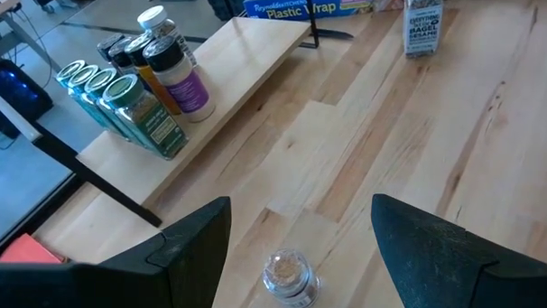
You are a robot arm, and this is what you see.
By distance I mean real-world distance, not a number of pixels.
The distance separating the point at (64, 170) and the point at (421, 107) is roughly 233.9 cm.
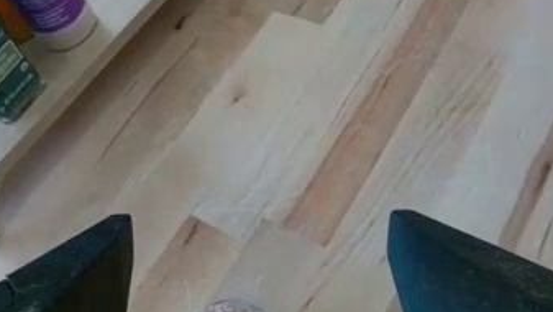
The distance separating the point at (514, 55) and the point at (484, 163) is roughly 8.7 cm.
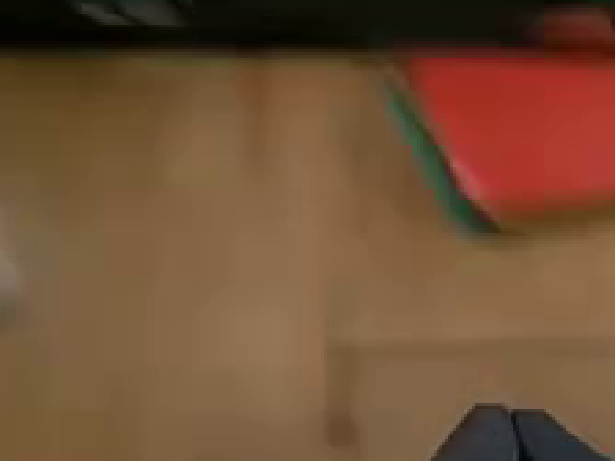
The distance separating the point at (426, 267) and the point at (319, 396) is roughly 8.7 cm.
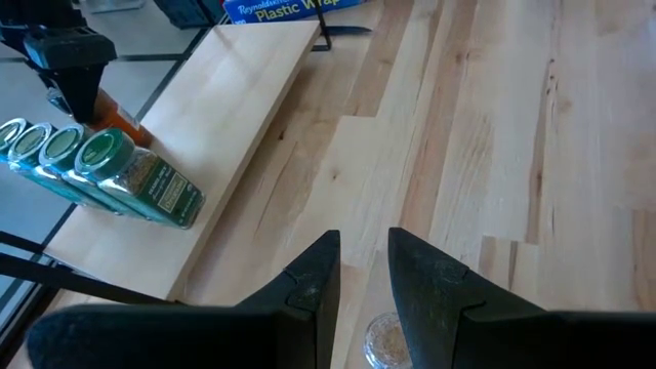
The distance separating the point at (552, 163) and the point at (327, 192) is roughly 21.9 cm.
